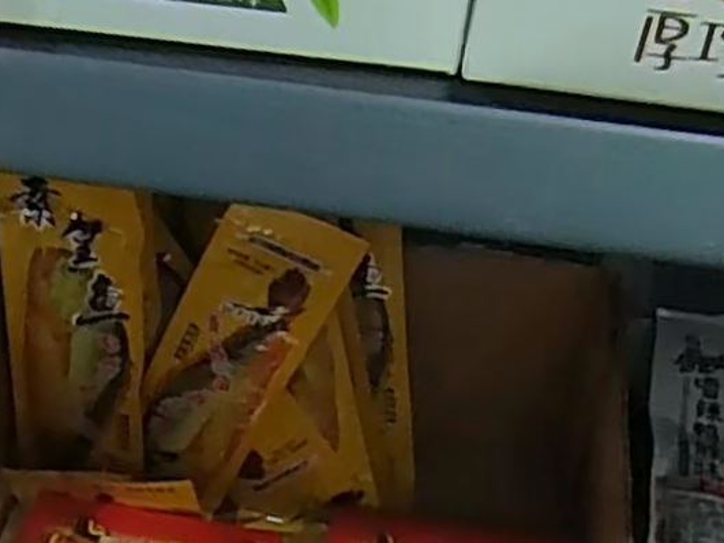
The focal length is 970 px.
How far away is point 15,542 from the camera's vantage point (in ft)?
1.72

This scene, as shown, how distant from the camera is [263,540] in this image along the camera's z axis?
0.54m

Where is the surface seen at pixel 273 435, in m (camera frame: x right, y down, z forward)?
(-0.051, 0.095, 0.555)

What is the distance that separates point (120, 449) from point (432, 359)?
0.20m

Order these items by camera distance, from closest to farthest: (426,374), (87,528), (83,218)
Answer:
(83,218)
(87,528)
(426,374)

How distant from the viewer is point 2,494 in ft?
1.79

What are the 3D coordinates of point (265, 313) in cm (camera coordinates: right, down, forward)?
(-5.2, 2.2, 51.9)

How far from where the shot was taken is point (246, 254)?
50.0 centimetres

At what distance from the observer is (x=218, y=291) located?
50.8 centimetres

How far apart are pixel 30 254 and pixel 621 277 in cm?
31.3

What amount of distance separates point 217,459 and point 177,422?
0.04 m

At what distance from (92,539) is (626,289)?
322 mm

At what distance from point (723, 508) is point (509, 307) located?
0.16 m

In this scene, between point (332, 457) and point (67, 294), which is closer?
point (67, 294)

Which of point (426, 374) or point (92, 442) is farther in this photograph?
point (426, 374)

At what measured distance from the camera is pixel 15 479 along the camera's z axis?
0.57 meters

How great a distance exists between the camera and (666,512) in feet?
1.72

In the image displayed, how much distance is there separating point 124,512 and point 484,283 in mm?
250

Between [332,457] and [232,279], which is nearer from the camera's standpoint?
[232,279]

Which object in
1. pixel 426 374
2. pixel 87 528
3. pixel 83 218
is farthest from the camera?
pixel 426 374

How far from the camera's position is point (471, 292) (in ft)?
1.95

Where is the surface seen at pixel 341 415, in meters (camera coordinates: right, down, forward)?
(-0.012, 0.083, 0.556)

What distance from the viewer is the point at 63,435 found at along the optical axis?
541mm
